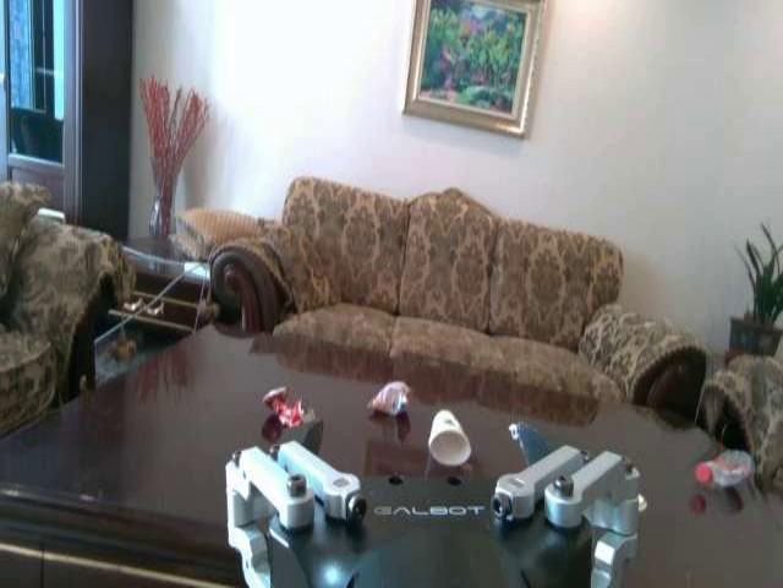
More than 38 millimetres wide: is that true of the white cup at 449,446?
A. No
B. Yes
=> B. Yes
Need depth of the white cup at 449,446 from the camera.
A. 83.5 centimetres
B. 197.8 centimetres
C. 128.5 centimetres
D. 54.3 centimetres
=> A. 83.5 centimetres
